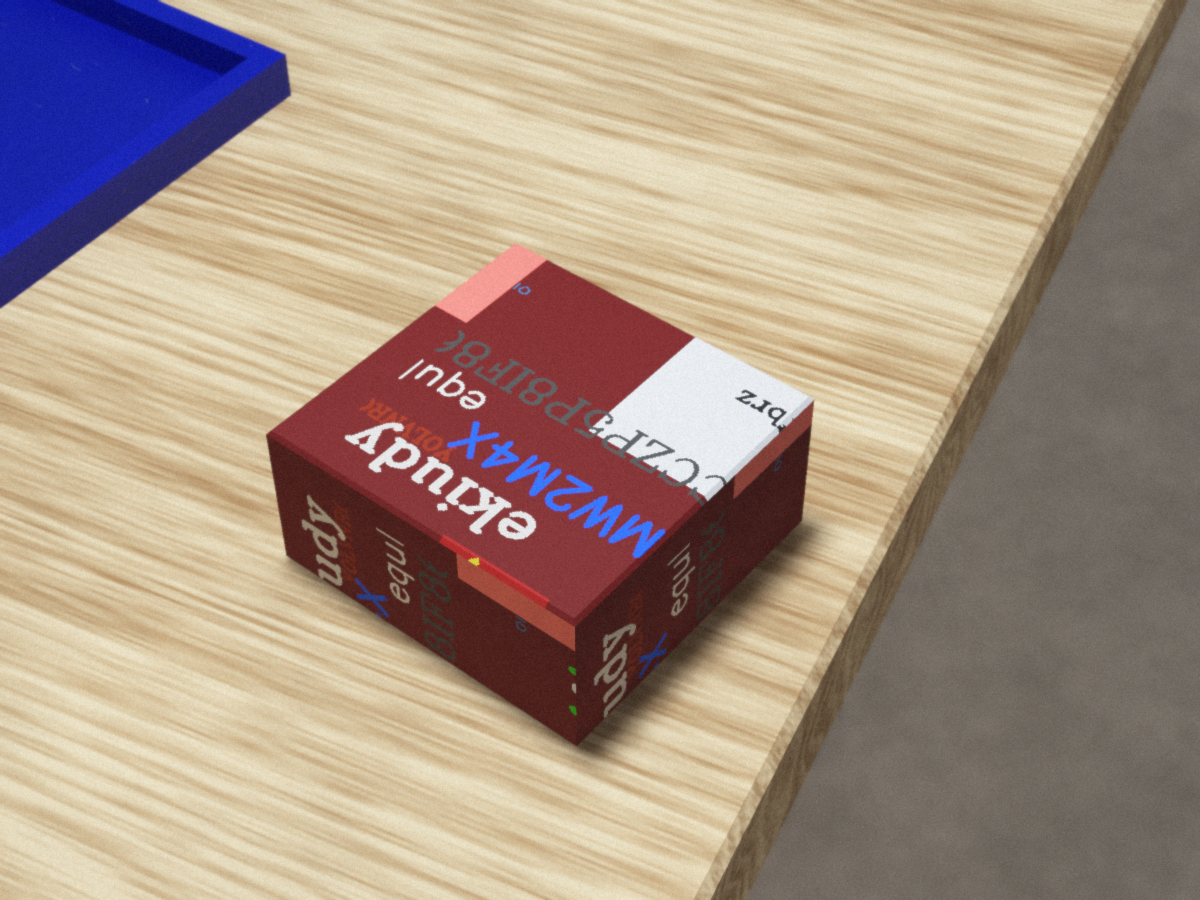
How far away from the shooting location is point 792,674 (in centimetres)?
34.8

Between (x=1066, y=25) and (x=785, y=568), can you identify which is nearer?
(x=785, y=568)

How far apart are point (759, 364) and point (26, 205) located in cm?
16.4

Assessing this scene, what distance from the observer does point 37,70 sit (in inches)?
18.55

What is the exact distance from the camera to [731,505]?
342mm

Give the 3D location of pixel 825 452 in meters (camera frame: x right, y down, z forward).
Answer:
(0.043, 0.000, 0.386)

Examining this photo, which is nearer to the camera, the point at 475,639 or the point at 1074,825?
the point at 475,639

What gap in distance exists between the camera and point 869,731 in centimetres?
128.5

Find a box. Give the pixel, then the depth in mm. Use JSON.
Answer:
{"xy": [543, 485], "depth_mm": 334}

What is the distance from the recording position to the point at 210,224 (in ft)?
1.43

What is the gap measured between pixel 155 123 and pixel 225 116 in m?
0.02

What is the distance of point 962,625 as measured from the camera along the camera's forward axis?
134.7cm

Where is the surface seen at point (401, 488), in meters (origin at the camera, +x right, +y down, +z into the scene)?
(-0.033, 0.006, 0.334)

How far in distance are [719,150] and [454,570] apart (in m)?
0.16

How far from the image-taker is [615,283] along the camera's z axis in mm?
421

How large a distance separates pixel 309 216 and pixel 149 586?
0.11 metres

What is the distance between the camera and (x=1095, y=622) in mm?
1349

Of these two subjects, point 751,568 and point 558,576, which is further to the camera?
point 751,568
